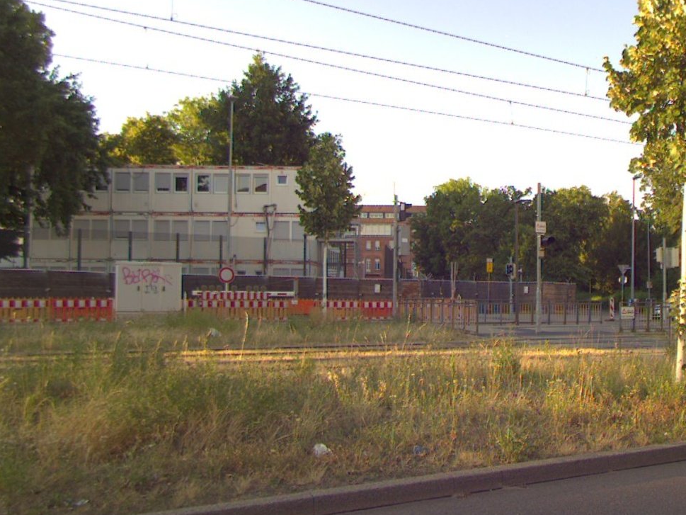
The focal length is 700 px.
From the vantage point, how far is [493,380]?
791cm

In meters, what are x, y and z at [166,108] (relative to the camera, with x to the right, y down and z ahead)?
(-17.03, -14.04, 72.13)

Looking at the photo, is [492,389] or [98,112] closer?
[492,389]

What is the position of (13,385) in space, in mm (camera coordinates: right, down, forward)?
(-3603, 1372, 8314)

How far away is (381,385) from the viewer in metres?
7.93

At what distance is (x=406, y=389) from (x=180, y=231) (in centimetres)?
3825

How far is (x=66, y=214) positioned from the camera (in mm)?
41434

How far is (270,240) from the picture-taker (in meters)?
44.1

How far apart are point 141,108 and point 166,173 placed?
25.6 meters

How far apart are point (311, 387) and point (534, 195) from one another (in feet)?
213

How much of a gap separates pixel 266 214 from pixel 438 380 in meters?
37.0

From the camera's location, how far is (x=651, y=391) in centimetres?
734

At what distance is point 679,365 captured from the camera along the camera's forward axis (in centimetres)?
841

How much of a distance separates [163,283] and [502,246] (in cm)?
3958

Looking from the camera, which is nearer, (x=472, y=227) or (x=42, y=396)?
(x=42, y=396)

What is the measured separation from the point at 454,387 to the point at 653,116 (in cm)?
450

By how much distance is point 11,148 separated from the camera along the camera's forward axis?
36.2m

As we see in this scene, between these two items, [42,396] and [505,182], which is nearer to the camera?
[42,396]

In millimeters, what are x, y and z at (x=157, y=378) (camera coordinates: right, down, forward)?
(-1601, 1030, 6411)

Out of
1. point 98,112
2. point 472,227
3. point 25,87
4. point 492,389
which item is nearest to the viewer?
point 492,389

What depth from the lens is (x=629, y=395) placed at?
7200mm

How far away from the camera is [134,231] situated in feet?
148

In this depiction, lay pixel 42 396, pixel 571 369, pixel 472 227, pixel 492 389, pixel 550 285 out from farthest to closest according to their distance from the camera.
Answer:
1. pixel 472 227
2. pixel 550 285
3. pixel 571 369
4. pixel 492 389
5. pixel 42 396
